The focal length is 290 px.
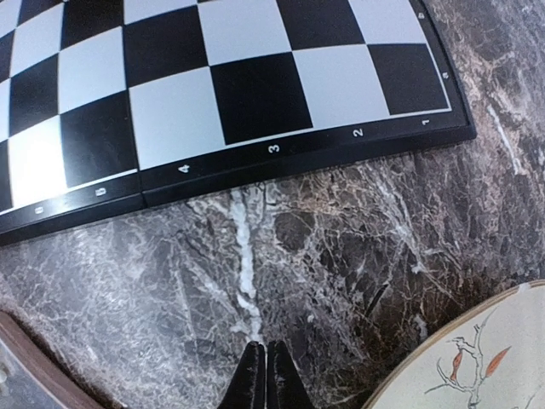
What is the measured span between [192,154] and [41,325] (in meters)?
0.118

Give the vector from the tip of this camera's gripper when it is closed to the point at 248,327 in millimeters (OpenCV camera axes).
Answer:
(-7, -1, 20)

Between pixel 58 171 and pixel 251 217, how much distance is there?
81 millimetres

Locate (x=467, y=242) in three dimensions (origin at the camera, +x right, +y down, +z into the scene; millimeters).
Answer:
(100, 18, 120)

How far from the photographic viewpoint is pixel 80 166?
95 mm

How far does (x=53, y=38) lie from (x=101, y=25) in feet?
0.088

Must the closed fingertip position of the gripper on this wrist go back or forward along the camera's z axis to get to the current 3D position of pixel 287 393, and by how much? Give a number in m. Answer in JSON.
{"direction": "back", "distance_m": 0.031}

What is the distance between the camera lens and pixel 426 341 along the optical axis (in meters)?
0.118

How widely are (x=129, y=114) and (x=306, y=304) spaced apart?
0.102m

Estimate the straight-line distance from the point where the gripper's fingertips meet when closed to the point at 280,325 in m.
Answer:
0.022

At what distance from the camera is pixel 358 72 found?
0.331 feet

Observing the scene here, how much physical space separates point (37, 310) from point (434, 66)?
0.219 metres

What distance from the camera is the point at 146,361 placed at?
11.1 centimetres

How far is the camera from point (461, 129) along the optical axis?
0.103 meters

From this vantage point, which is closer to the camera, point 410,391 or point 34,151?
point 34,151

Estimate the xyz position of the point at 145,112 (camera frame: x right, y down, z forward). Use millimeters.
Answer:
(-43, -33, 97)

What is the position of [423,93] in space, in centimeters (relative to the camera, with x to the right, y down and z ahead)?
(6.6, -4.6, 10.2)

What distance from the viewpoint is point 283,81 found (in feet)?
0.326

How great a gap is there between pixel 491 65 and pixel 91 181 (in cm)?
21.4

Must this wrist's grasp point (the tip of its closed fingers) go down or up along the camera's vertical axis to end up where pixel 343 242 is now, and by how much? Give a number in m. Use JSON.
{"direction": "up", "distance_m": 0.037}

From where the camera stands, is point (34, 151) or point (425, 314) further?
point (425, 314)

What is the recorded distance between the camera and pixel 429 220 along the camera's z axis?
0.119 meters

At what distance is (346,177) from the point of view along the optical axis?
11.7 centimetres

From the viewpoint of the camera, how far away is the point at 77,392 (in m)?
0.104
